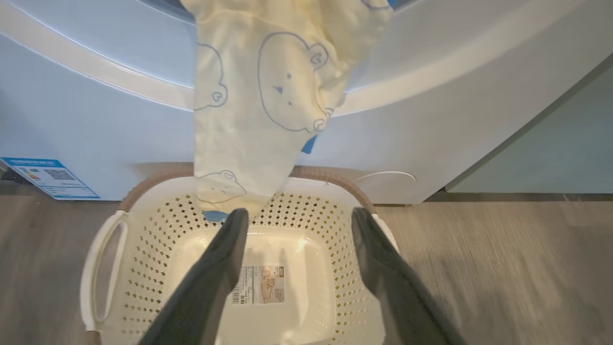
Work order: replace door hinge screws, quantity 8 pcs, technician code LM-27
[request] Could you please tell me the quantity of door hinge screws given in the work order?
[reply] The quantity of door hinge screws is 8 pcs.
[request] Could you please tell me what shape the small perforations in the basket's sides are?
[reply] The small perforations are round.
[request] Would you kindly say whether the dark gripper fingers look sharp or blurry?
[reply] The dark gripper fingers look blurry.
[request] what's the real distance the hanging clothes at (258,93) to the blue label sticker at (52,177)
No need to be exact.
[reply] 33 cm
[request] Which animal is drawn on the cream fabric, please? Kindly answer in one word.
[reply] Bear
